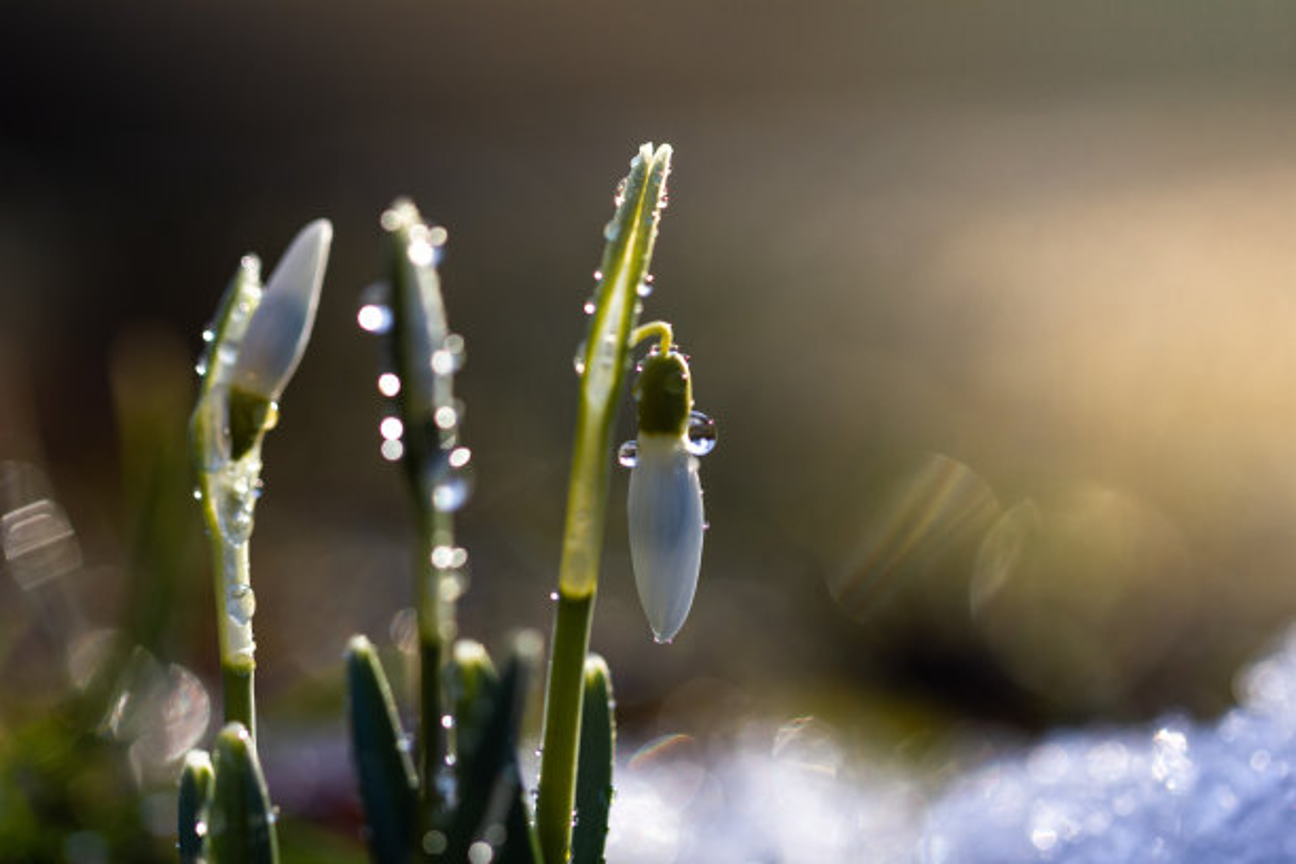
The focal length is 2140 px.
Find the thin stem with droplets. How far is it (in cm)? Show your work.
Pixel: (229, 494)
Endpoints: (234, 718), (242, 261)
Span in pixels = √((242 - 234)² + (718 - 261)²) = 457 px
True span ≈ 4.2 cm
Depth = focal length × true span / span in pixels = 2140 × 4.2 / 457 = 19.7 cm
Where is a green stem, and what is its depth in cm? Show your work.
Pixel: (430, 659)
Endpoints: (430, 494), (439, 829)
Span in pixels = √((439 - 430)² + (829 - 494)²) = 335 px
True span ≈ 2.7 cm
Depth = focal length × true span / span in pixels = 2140 × 2.7 / 335 = 17.2 cm
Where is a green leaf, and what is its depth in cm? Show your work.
Pixel: (473, 695)
Endpoints: (469, 761), (473, 640)
Span in pixels = √((473 - 469)² + (761 - 640)²) = 121 px
True span ≈ 1.1 cm
Depth = focal length × true span / span in pixels = 2140 × 1.1 / 121 = 19.5 cm
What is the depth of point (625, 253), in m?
0.185
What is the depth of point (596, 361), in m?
0.185
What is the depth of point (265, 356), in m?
0.189
